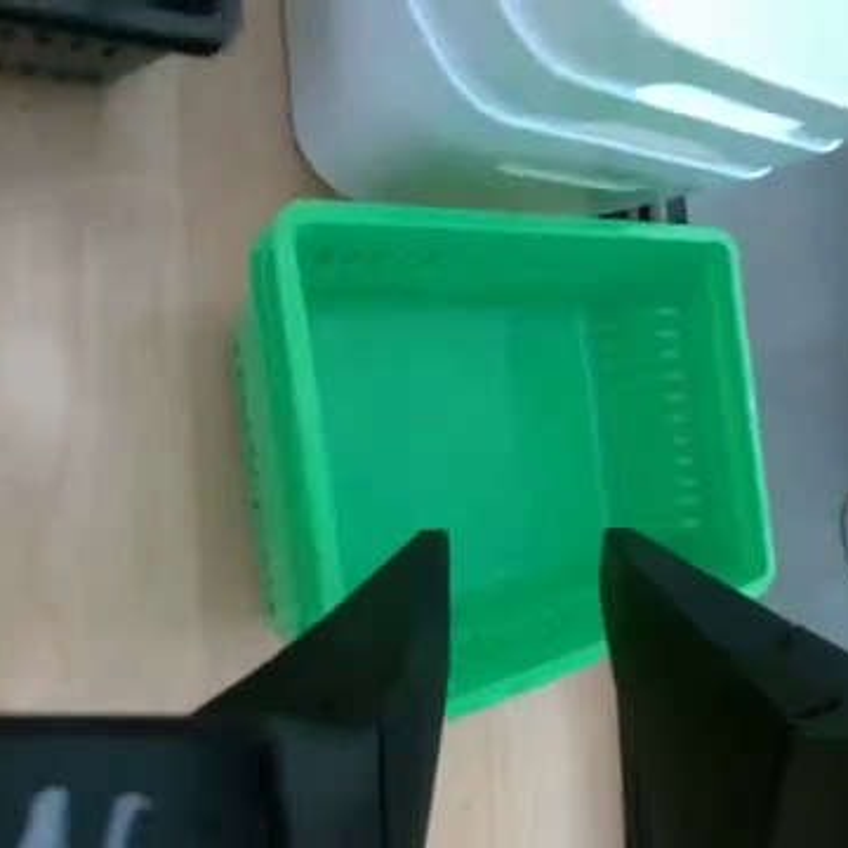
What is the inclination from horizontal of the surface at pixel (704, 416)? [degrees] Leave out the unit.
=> 85
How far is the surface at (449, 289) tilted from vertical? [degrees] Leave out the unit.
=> 8
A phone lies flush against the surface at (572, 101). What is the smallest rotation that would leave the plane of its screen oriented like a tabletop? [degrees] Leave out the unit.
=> 84
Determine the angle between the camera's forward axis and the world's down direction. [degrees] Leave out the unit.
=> 34
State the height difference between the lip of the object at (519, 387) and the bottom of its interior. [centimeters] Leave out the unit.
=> 5.8
